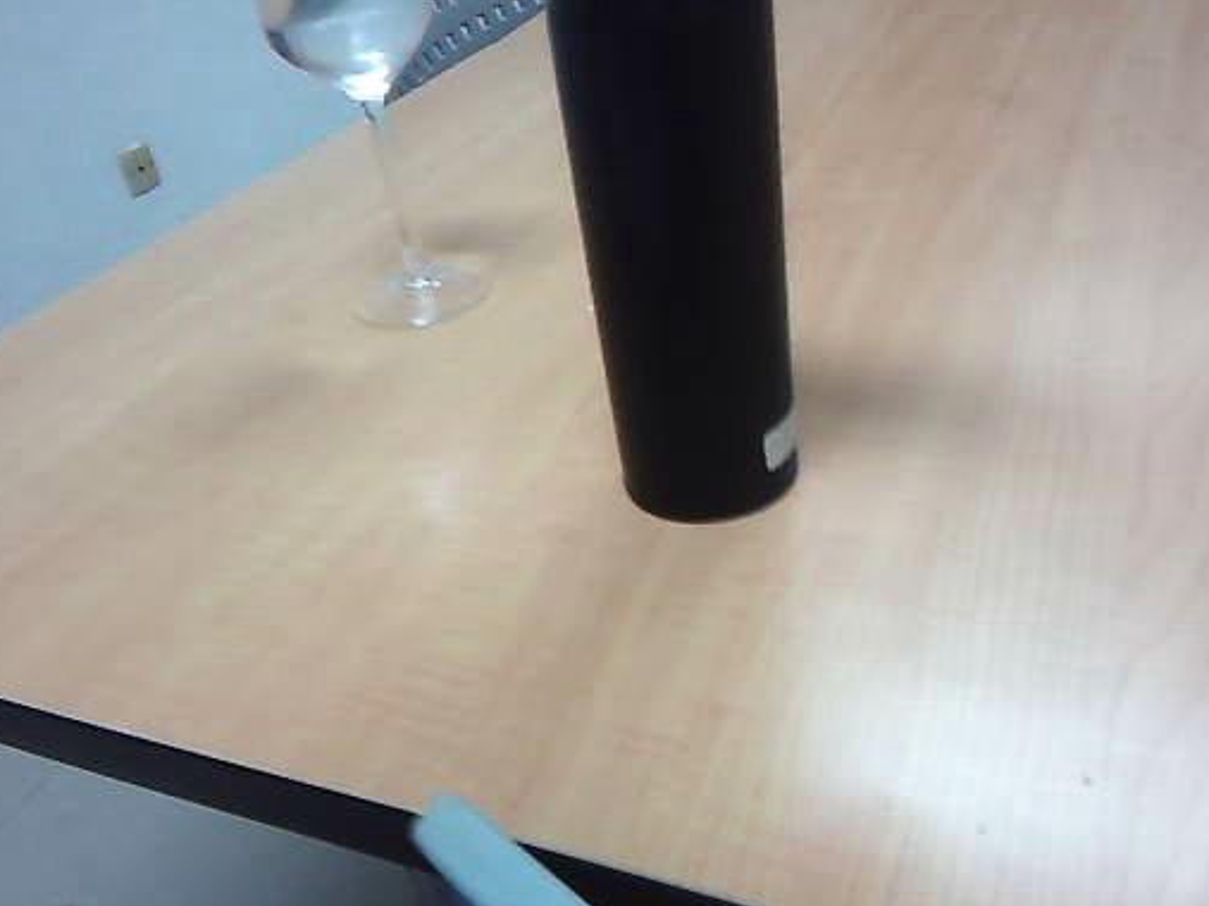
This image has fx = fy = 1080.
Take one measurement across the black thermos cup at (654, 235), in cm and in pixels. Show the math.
Real span ≈ 5.9 cm
Edge pixels: (584, 243), (781, 222)
Span in the image = √((781 − 584)² + (243 − 222)²) = 198 px
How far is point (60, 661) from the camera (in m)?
0.37
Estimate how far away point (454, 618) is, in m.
0.35
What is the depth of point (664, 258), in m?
0.32
